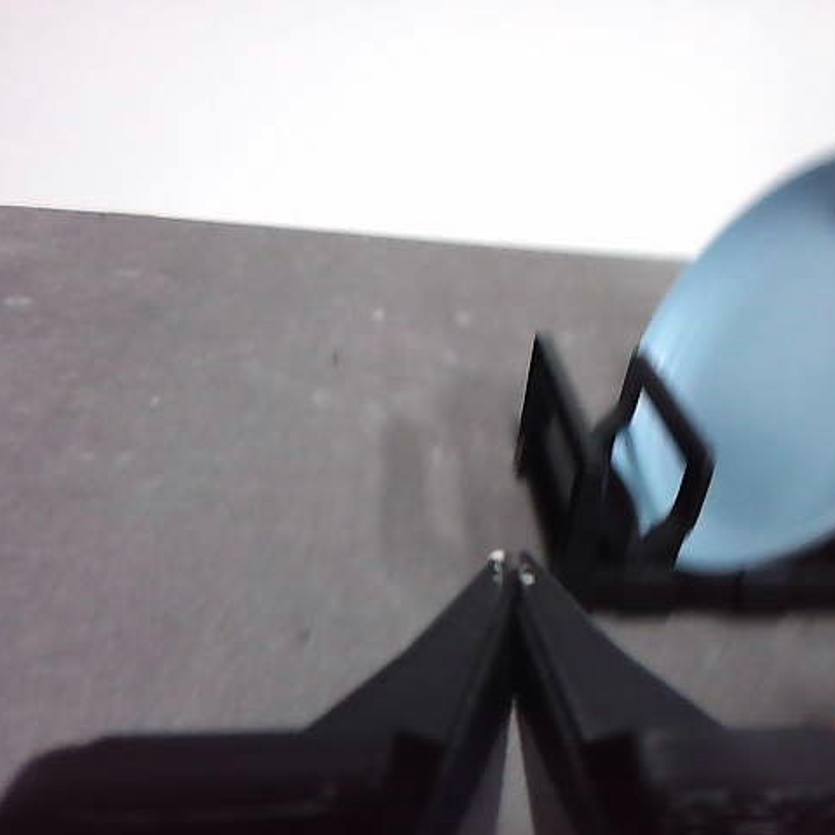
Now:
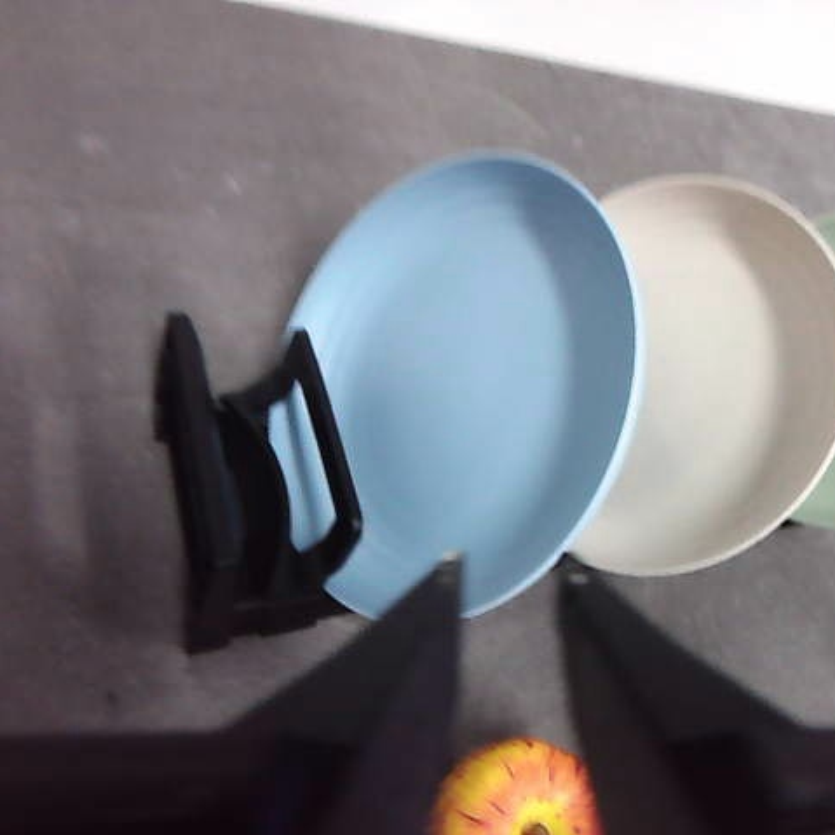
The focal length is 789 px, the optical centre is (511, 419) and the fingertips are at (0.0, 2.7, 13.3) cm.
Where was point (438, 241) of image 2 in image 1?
[769, 264]
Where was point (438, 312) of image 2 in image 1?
[769, 330]
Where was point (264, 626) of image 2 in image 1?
[622, 602]
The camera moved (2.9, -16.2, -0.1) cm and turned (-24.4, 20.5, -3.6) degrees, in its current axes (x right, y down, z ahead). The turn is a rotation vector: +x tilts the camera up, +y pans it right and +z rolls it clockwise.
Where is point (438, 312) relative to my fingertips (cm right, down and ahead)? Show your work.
Same point in image 1: (769, 330)
Lens distortion: small
Without the rotation = (769, 330) rotated by (24.4, -20.5, 3.6) degrees = (506, -29)
Shift in y = -29 − 312 = -341 px
Pixels from centre = -29 − 419 = -448 px
Depth = (focal length × move down − pixels from centre × move ahead) / shift = (789 × (-16.2) − (-448) × (-0.1)) / (-341) = (-12781.8 − 44.8) / (-341) = -12826.6 / (-341) = 37.6 cm
Right of the camera = (x − centre x) × depth / focal length = (438 − 511) × 37.6 / 789 = -3.5 cm
Down from the camera = (y − centre y) × depth / focal length = (312 − 419) × 37.6 / 789 = -5.1 cm
From the fingertips = (right, down, depth) − fingertips = (-3.5, -5.1, 37.6) − (0.0, 2.7, 13.3) = (-3.5, -7.8, 24.3) cm
Between the fingers? no
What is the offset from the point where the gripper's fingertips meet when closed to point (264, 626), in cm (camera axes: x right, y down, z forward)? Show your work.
Same point in image 1: (622, 602)
Lens distortion: small
Without the rotation = (622, 602) rotated by (24.4, -20.5, 3.6) degrees = (331, 255)
Shift in y = 255 − 626 = -371 px
Pixels from centre = 255 − 419 = -164 px
Depth = (focal length × move down − pixels from centre × move ahead) / shift = (789 × (-16.2) − (-164) × (-0.1)) / (-371) = (-12781.8 − 16.4) / (-371) = -12798.2 / (-371) = 34.5 cm
Right of the camera = (x − centre x) × depth / focal length = (264 − 511) × 34.5 / 789 = -10.8 cm
Down from the camera = (y − centre y) × depth / focal length = (626 − 419) × 34.5 / 789 = 9.1 cm
From the fingertips = (right, down, depth) − fingertips = (-10.8, 9.1, 34.5) − (0.0, 2.7, 13.3) = (-10.8, 6.4, 21.2) cm
Between the fingers? no
